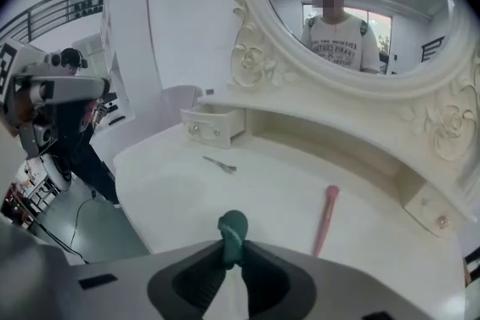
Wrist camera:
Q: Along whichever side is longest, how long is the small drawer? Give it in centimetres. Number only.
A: 15.1
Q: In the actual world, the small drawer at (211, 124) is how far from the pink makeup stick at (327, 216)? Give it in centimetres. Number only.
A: 26.5
